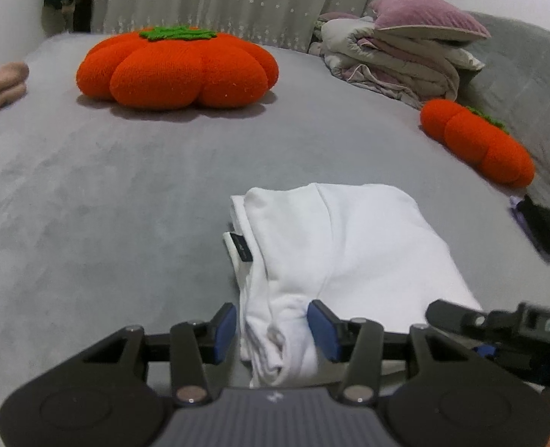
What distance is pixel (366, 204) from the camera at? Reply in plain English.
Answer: The z-distance from the camera to pixel (366, 204) is 21.0 centimeters.
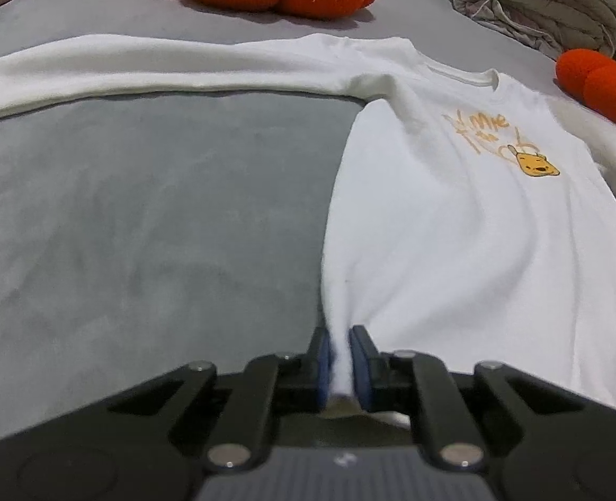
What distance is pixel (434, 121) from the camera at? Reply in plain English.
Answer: The z-distance from the camera to pixel (434, 121) is 30.5 centimeters.
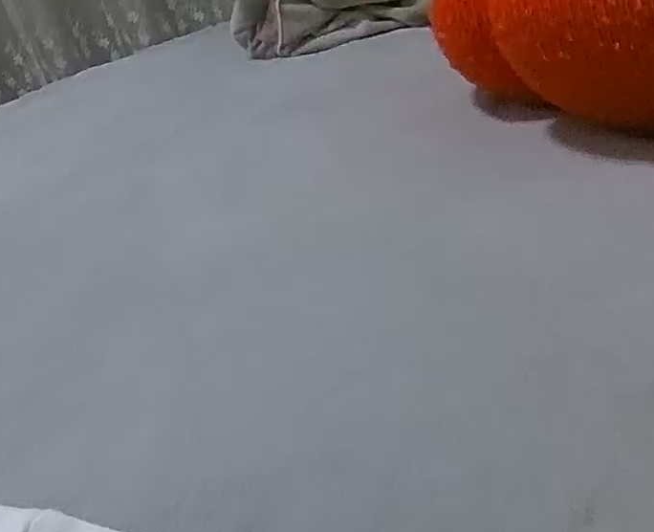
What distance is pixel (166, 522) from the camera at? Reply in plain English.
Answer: The z-distance from the camera to pixel (166, 522) is 18.1 centimeters.
